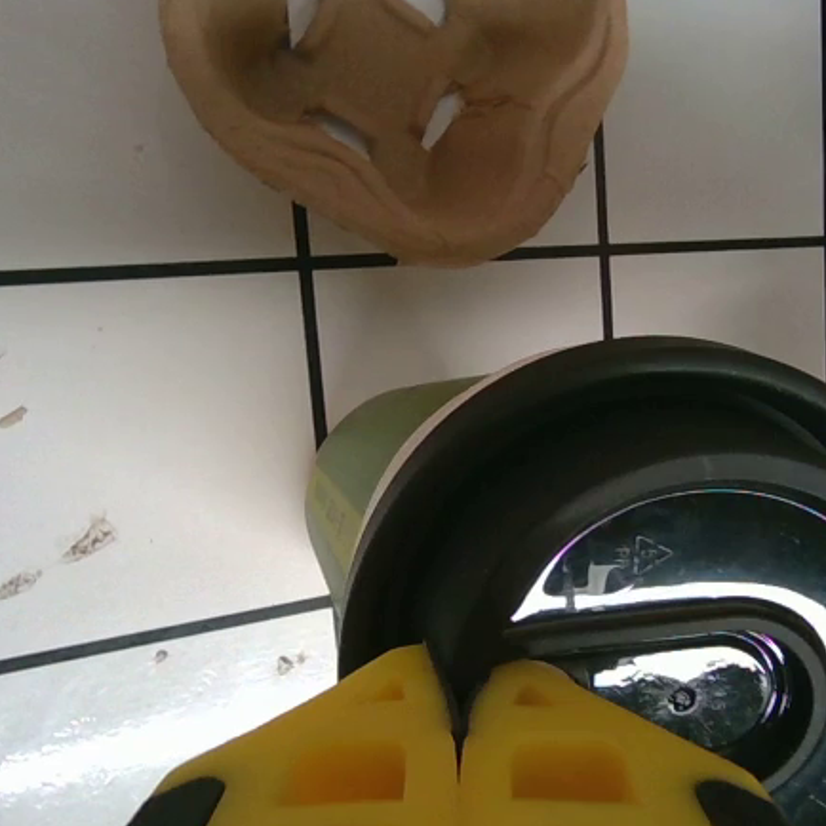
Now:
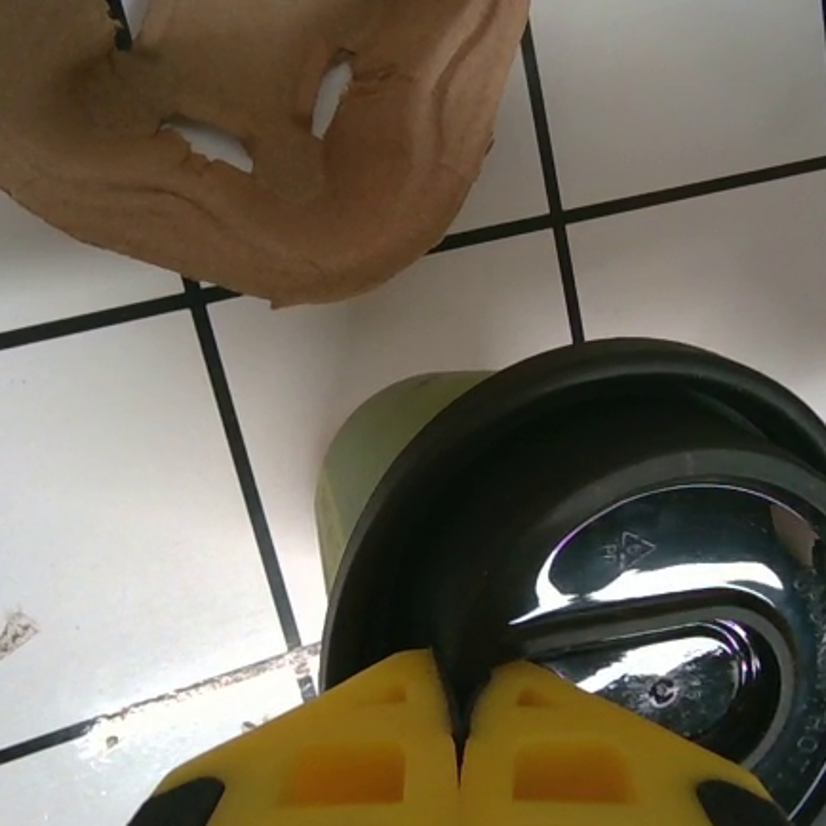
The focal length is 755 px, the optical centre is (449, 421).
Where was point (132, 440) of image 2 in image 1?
[230, 377]
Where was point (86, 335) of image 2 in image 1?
[209, 279]
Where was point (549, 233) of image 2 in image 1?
[595, 260]
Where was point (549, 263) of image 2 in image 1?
[593, 286]
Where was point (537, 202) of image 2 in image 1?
[589, 233]
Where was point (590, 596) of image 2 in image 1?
moved
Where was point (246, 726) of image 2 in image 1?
[282, 660]
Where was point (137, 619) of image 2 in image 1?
[205, 542]
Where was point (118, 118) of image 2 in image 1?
[274, 103]
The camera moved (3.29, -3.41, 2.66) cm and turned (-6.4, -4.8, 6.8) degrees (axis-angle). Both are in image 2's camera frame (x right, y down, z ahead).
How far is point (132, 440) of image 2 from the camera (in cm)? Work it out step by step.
Same point in image 1: (230, 377)
Lens distortion: small
Corrected for the turn = (230, 377) rotated by (6.4, 4.8, -6.8) degrees = (286, 316)
Disparity in x = 286 - 132 = 154 px
Pixels from centre = 286 - 449 = -163 px
Depth = (focal length * move right - pixels from centre * move ahead) / disparity = (755 * 3.29 - (-163) * 2.66) / 154 = (2483.95 - (-433.58)) / 154 = 2917.53 / 154 = 18.9 cm
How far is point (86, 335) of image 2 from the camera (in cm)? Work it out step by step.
Same point in image 1: (209, 279)
Lens distortion: small
Corrected for the turn = (209, 279) rotated by (6.4, 4.8, -6.8) degrees = (252, 220)
Disparity in x = 252 - 86 = 166 px
Pixels from centre = 252 - 449 = -197 px
Depth = (focal length * move right - pixels from centre * move ahead) / disparity = (755 * 3.29 - (-197) * 2.66) / 166 = (2483.95 - (-524.02)) / 166 = 3007.97 / 166 = 18.1 cm
